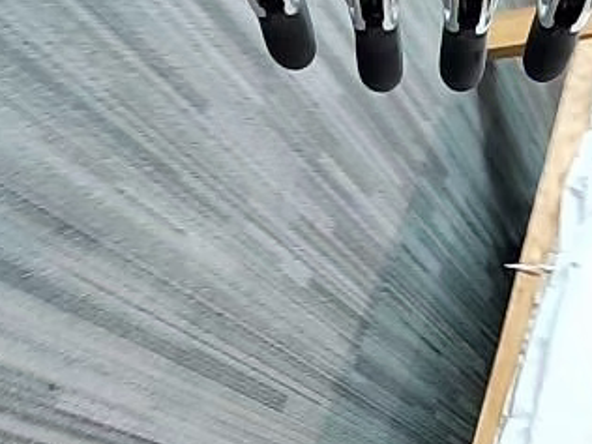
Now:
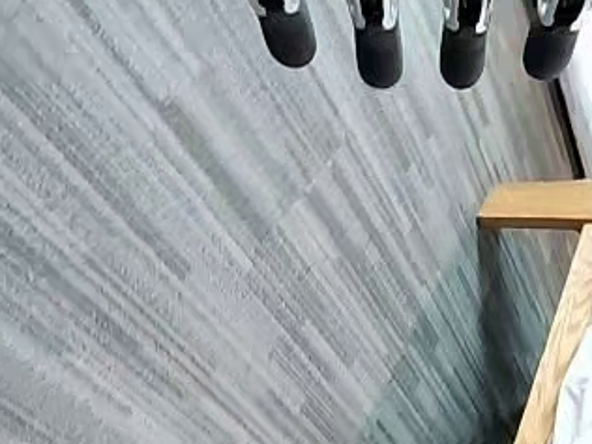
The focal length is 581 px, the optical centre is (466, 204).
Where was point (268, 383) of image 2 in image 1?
[299, 209]
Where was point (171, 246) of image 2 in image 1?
[186, 82]
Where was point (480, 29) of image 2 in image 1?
on the gripper
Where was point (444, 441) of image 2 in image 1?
[464, 262]
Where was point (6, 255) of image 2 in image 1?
[41, 92]
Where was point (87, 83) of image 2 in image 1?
out of view
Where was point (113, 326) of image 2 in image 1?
[151, 158]
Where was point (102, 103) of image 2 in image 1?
out of view
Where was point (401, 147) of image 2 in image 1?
out of view
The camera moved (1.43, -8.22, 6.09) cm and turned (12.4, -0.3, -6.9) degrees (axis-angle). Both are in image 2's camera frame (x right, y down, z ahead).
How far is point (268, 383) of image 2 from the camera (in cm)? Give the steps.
Same point in image 1: (299, 209)
Lens distortion: small
Without the rotation = (299, 209) rotated by (-12.4, 0.3, 6.9) degrees = (292, 316)
Shift in y = 316 - 383 = -67 px
Pixels from centre = 316 - 204 = 112 px
Depth = (focal length × move down - pixels from centre × move ahead) / shift = (581 × (-8.22) - 112 × 6.09) / (-67) = (-4775.82 - 682.08) / (-67) = -5457.9 / (-67) = 81.5 cm
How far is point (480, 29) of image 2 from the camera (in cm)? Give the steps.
Same point in image 1: it moves with the camera, so can't triangulate
Depth ≈ 15.1 cm
